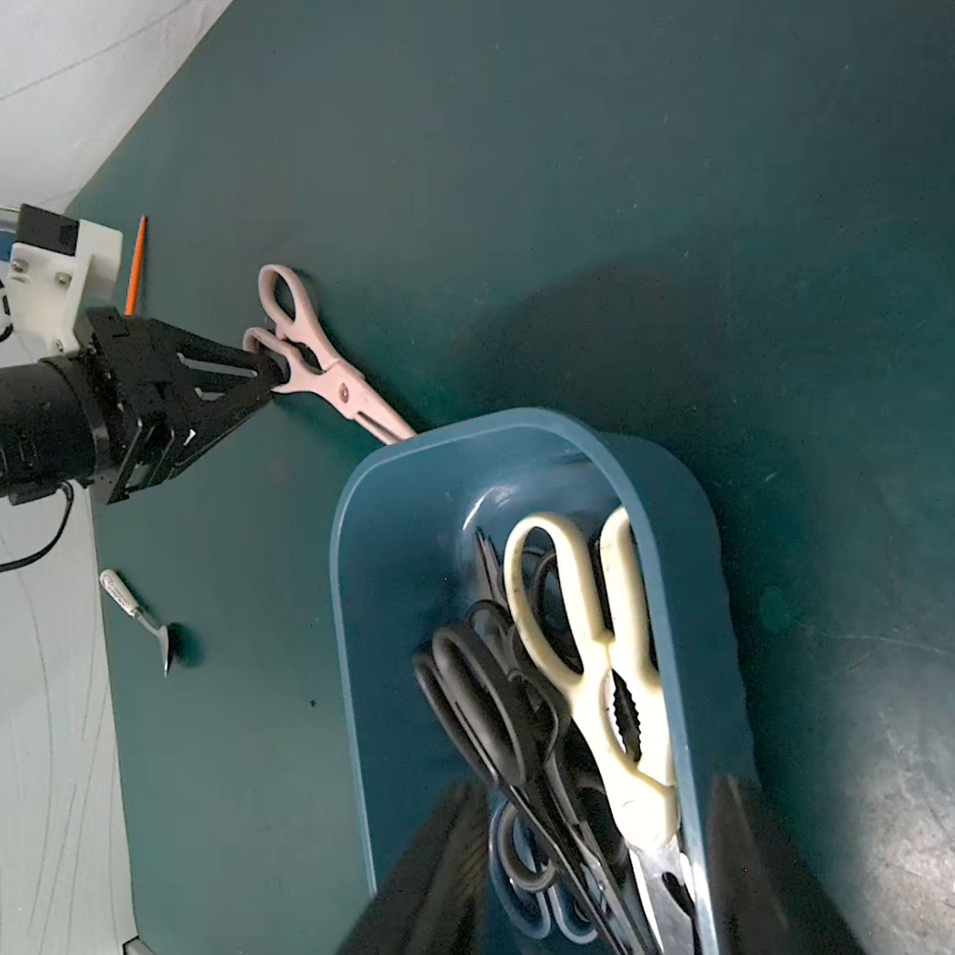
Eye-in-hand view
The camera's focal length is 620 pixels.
Find the left/right offset of the pink scissors at pixel (336, 382) relative to the tips of the gripper. Report lengths in cm.
left: 13.6

From the fingertips, how far forward (along the gripper axis) is the pink scissors at pixel (336, 382)? Report lengths in cm. Number only.
27.5

Does the end effector need a leftward or rightward shift to align with the blue storage box at pixel (391, 603)?
left

